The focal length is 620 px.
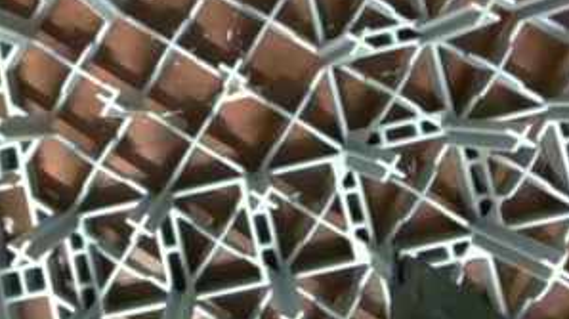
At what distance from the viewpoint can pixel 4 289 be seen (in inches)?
12.91

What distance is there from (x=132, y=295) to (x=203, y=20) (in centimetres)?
15.6

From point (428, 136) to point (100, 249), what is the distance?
0.183 metres

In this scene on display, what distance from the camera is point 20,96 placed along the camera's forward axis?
1.081 feet

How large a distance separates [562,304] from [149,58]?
0.830 feet

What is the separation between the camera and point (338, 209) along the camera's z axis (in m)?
0.344

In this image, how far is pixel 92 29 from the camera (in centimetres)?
33.1

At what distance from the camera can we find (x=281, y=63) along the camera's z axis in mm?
339

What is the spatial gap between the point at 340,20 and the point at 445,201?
110 millimetres

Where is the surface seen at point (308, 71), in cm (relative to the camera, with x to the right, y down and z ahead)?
(1.2, -4.8, 34.0)

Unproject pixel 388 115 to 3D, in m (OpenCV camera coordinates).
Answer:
(0.054, -0.024, 0.343)

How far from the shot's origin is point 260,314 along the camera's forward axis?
1.121 feet

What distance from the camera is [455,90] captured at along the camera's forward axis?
1.140 feet

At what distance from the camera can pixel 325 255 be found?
0.347 meters

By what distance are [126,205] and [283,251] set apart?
0.087m

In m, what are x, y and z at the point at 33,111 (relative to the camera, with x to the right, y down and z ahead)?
(-0.141, -0.026, 0.332)

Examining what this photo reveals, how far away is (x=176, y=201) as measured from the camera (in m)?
0.337

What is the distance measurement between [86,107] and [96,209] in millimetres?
56
